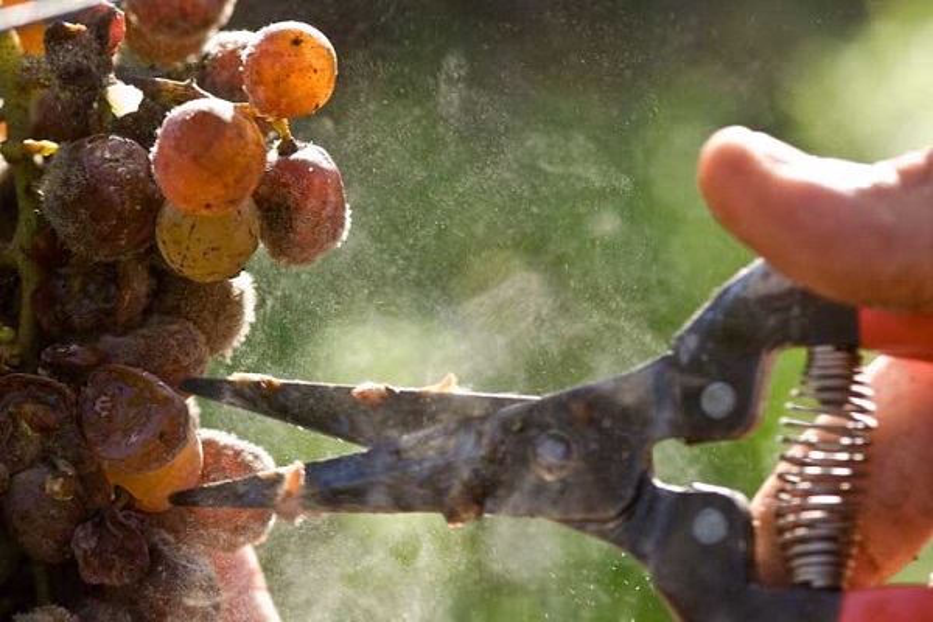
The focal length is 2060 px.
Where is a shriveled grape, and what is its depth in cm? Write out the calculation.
Location: (140, 434)
Endpoints: (100, 367), (174, 490)
Size in the image = sqrt((174 - 100)^2 + (490 - 367)^2) = 144 px
Physical size: about 1.9 cm
Depth = focal length * physical size / size in the image = 2060 * 1.9 / 144 = 27.2 cm
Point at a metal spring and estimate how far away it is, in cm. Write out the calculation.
Location: (823, 467)
Endpoints: (810, 585), (835, 349)
Size in the image = sqrt((835 - 810)^2 + (585 - 349)^2) = 237 px
Physical size: about 3.0 cm
Depth = focal length * physical size / size in the image = 2060 * 3.0 / 237 = 26.1 cm
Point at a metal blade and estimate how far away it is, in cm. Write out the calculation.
Location: (347, 406)
Endpoints: (182, 387), (531, 400)
Size in the image = sqrt((531 - 182)^2 + (400 - 387)^2) = 349 px
Physical size: about 4.7 cm
Depth = focal length * physical size / size in the image = 2060 * 4.7 / 349 = 27.7 cm
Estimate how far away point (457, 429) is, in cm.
26.9
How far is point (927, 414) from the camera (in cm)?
30.3
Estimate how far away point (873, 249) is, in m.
0.244
